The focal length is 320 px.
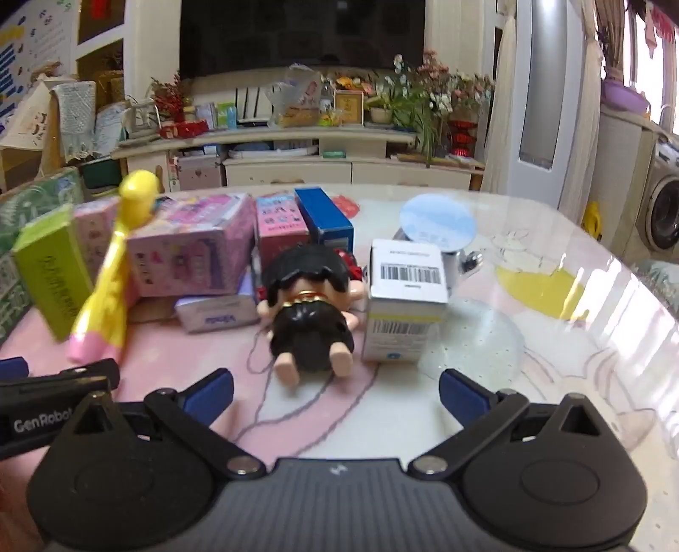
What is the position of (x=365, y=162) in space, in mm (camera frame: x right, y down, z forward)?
(105, -538, 1179)

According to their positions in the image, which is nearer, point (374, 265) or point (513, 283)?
point (374, 265)

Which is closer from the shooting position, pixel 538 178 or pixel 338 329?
pixel 338 329

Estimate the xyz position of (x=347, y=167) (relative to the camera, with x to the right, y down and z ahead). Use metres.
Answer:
(0.032, -0.520, 1.185)

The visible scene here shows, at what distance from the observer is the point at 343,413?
147 mm

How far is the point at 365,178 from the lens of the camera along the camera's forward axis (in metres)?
1.215

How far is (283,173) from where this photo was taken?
1191mm

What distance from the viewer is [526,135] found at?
1.009 m

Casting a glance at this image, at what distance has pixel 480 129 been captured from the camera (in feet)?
4.085

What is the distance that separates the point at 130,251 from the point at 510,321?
0.837ft

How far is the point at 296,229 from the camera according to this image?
0.694ft

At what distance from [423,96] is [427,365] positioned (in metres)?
1.367

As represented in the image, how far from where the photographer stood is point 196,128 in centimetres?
110.6

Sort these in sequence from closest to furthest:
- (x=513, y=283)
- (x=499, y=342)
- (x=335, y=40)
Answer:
(x=499, y=342) → (x=513, y=283) → (x=335, y=40)

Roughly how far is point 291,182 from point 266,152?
0.555ft

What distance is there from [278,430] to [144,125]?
1599mm

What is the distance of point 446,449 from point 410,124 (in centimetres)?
141.6

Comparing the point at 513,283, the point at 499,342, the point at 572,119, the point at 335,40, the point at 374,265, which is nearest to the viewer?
the point at 374,265

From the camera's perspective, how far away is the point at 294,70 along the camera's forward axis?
1035 mm

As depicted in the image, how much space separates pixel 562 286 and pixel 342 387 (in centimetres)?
23.3

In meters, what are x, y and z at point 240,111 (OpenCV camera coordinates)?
(-0.478, -0.906, 1.289)

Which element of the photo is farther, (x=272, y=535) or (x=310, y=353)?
(x=310, y=353)

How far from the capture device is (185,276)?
17.0cm
